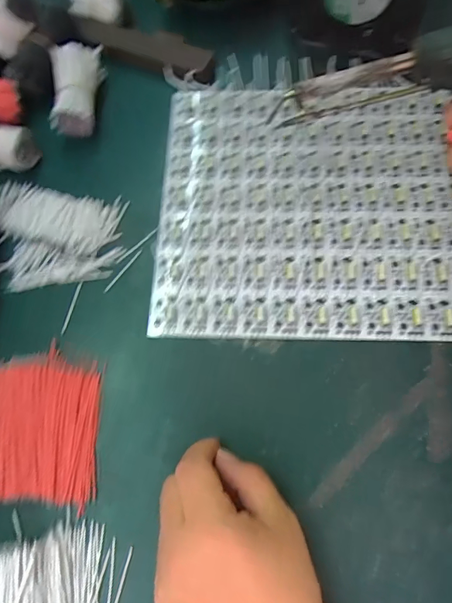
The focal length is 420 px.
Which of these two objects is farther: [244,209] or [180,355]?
[244,209]

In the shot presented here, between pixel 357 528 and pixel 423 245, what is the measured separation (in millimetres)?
208

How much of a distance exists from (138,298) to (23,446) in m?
0.13

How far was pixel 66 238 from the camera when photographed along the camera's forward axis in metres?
0.34

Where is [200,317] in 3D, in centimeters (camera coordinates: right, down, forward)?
(-1.9, 1.2, 30.5)

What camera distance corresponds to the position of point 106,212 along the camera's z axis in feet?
1.16

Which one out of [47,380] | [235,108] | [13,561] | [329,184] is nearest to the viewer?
[13,561]

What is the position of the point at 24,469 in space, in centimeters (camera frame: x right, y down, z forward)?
(-12.5, 10.4, 26.0)

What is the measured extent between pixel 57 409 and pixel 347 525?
0.650ft

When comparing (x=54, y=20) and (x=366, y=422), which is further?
(x=54, y=20)

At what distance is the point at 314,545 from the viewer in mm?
252

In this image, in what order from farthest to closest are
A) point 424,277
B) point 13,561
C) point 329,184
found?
point 329,184, point 424,277, point 13,561

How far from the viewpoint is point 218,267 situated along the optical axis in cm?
32.6

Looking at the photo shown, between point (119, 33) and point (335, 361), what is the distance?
39.8 centimetres

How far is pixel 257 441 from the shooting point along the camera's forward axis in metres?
0.28

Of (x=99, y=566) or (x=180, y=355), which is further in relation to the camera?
(x=180, y=355)

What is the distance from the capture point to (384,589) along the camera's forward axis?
0.783ft

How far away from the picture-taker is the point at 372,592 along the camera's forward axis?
23.8cm

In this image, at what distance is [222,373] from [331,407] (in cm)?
7.8

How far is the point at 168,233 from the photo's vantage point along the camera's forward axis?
0.34 meters

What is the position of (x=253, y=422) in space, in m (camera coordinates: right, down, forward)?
(0.019, 0.083, 0.286)

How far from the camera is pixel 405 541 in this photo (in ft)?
0.81

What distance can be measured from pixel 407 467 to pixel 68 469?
0.708 ft
